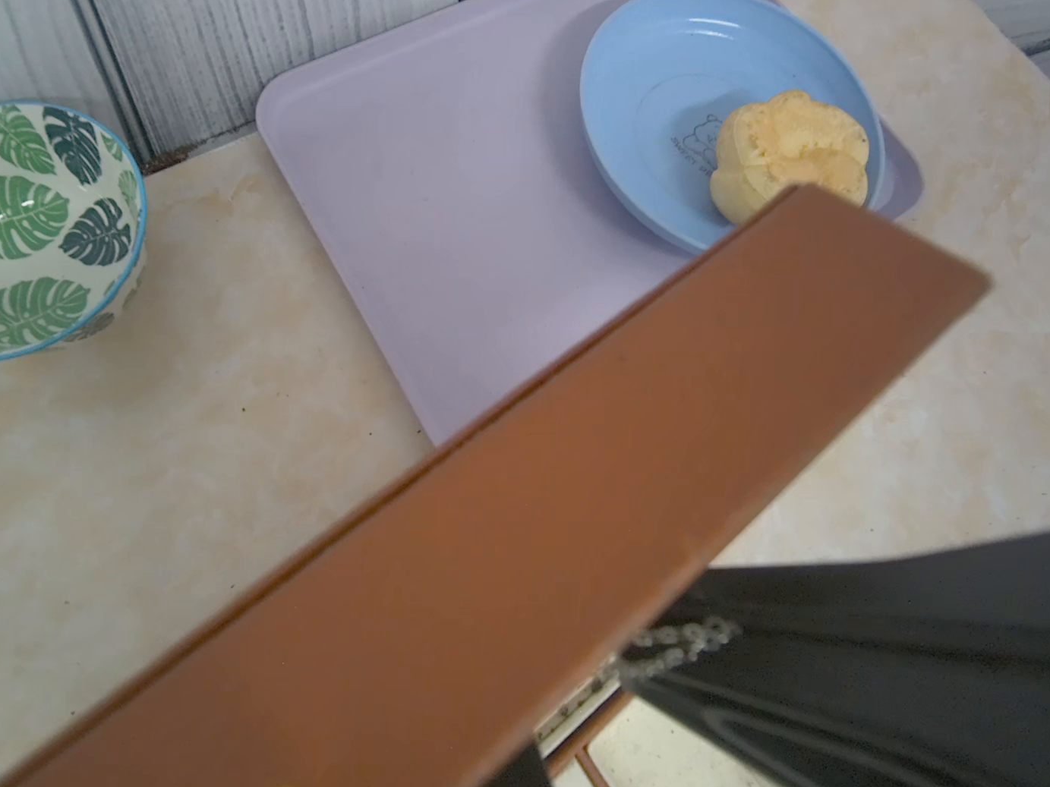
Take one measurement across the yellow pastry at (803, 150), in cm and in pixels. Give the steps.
Actual size ≈ 9.3 cm
Edges: (717, 164), (868, 140)
Size in pixels = √((868 − 717)² + (164 − 140)²) = 153 px
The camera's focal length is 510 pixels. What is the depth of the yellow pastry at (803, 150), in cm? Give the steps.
Depth = focal length × actual size ÷ size in pixels = 510 × 9.3 ÷ 153 = 31.0 cm
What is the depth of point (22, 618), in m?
0.229
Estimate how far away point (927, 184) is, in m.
0.358
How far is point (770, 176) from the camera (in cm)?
29.0
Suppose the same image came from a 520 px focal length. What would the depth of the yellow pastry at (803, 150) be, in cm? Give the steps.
Depth = focal length × actual size ÷ size in pixels = 520 × 9.3 ÷ 153 = 31.6 cm
